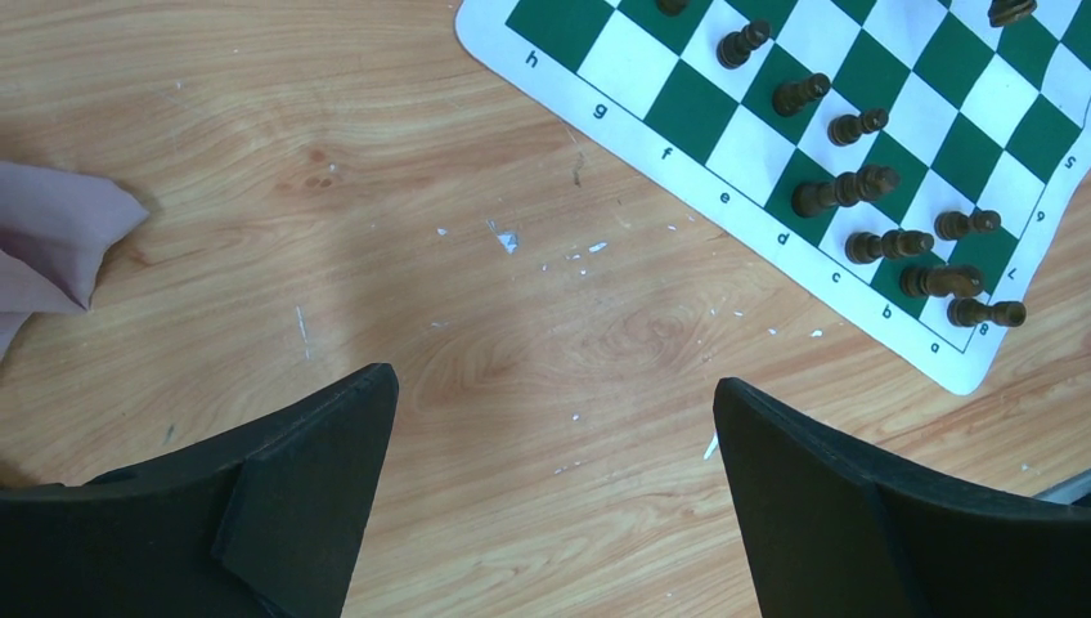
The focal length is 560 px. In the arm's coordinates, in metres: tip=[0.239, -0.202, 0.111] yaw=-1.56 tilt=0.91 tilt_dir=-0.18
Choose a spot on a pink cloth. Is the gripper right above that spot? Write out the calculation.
Pink cloth: at (70, 213)
Going straight down, the gripper lands at: (502, 359)
Error right in the picture ≈ -0.157 m
Error up in the picture ≈ 0.053 m
Picture right, in the arm's axes = (cos(yaw), sin(yaw)) = (cos(-1.56), sin(-1.56)) = (0.011, -1.000)
Picture up, in the arm's axes = (-sin(yaw), cos(yaw)) = (1.000, 0.011)
Move = error right · picture right + error up · picture up = -0.157 · (0.011, -1.000) + 0.053 · (1.000, 0.011) = (0.051, 0.158) m
Target = tip + move = (0.239, -0.202) + (0.051, 0.158) = (0.290, -0.044) m
Distance to move = √(0.051² + 0.158²) = 0.166 m
Lined up (within 0.02 m)? 0.166 ≥ 0.02, so no
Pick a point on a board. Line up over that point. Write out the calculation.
Board: at (983, 89)
Going straight down, the gripper lands at: (502, 359)
Error right in the picture ≈ 0.263 m
Error up in the picture ≈ 0.149 m
Picture right, in the arm's axes = (cos(yaw), sin(yaw)) = (cos(-1.56), sin(-1.56)) = (0.011, -1.000)
Picture up, in the arm's axes = (-sin(yaw), cos(yaw)) = (1.000, 0.011)
Move = error right · picture right + error up · picture up = 0.263 · (0.011, -1.000) + 0.149 · (1.000, 0.011) = (0.152, -0.261) m
Target = tip + move = (0.239, -0.202) + (0.152, -0.261) = (0.391, -0.463) m
Distance to move = √(0.152² + (-0.261)²) = 0.302 m
Lined up before moving (within 0.02 m)? 0.302 ≥ 0.02, so no
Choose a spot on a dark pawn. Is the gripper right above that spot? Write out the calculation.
Dark pawn: at (793, 93)
Going straight down, the gripper lands at: (502, 359)
Error right in the picture ≈ 0.134 m
Error up in the picture ≈ 0.127 m
Picture right, in the arm's axes = (cos(yaw), sin(yaw)) = (cos(-1.56), sin(-1.56)) = (0.011, -1.000)
Picture up, in the arm's axes = (-sin(yaw), cos(yaw)) = (1.000, 0.011)
Move = error right · picture right + error up · picture up = 0.134 · (0.011, -1.000) + 0.127 · (1.000, 0.011) = (0.128, -0.133) m
Target = tip + move = (0.239, -0.202) + (0.128, -0.133) = (0.367, -0.335) m
Distance to move = √(0.128² + (-0.133)²) = 0.185 m
Lined up (within 0.02 m)? 0.185 ≥ 0.02, so no
